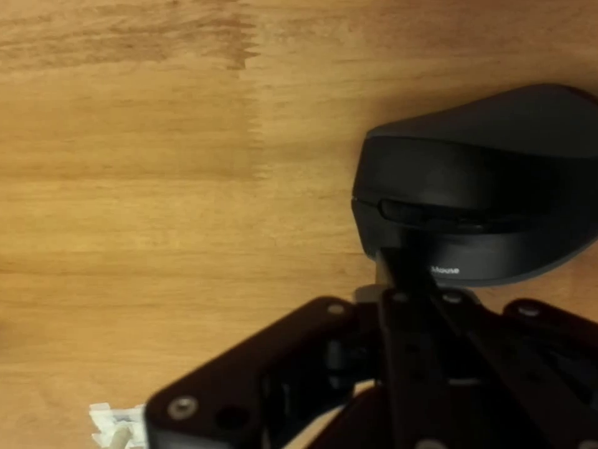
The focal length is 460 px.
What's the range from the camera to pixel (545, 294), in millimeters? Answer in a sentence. Measured from the camera, pixel (545, 294) is 202 mm away.
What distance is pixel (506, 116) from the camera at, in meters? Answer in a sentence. In camera coordinates, pixel (506, 116) has a depth of 0.152 m.
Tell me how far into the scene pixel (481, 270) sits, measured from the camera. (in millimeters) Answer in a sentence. Pixel (481, 270) sits 160 mm from the camera.
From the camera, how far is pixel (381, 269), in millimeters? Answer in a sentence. The estimated depth of pixel (381, 269) from the camera is 154 mm.
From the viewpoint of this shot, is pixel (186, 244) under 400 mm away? Yes
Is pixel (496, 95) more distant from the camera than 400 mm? No
